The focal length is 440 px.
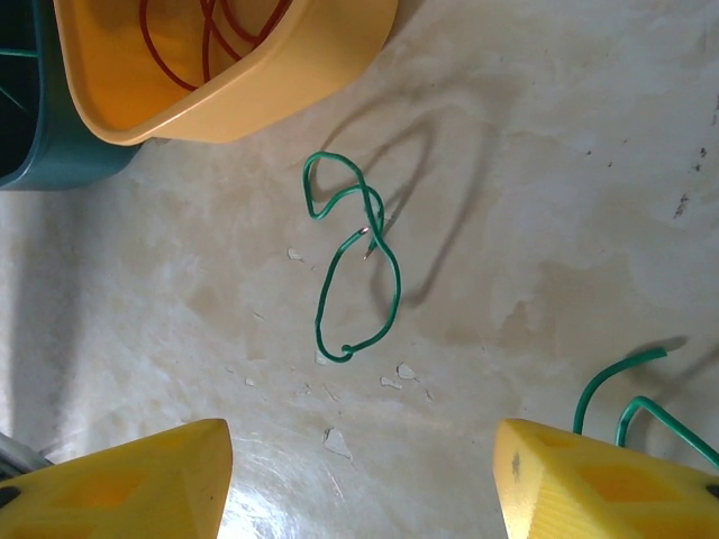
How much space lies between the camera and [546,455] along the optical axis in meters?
0.073

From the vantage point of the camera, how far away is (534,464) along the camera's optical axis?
0.245 ft

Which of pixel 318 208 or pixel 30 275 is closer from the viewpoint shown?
pixel 318 208

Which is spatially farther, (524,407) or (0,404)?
(0,404)

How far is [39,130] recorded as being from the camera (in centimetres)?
22.8

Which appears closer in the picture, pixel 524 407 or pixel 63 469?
pixel 63 469

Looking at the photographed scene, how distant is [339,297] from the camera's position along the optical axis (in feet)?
0.702

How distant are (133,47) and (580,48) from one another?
21.7 cm

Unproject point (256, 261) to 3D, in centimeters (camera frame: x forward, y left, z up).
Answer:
(24.2, 5.6, 0.7)

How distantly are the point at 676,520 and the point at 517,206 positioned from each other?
0.410ft

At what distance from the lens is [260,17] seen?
0.225 metres

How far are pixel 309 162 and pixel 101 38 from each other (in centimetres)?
12.4

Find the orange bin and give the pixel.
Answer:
(242, 103)

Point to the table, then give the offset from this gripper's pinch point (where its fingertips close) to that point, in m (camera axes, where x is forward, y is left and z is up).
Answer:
(562, 168), offset (0.065, -0.072, 0.073)

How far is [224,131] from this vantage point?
0.210 metres

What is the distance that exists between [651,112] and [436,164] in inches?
2.97

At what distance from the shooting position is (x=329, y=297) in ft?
0.713

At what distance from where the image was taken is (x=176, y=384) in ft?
0.945

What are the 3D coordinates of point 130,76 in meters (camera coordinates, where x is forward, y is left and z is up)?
(0.228, 0.119, 0.103)

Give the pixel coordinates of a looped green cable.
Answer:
(318, 320)
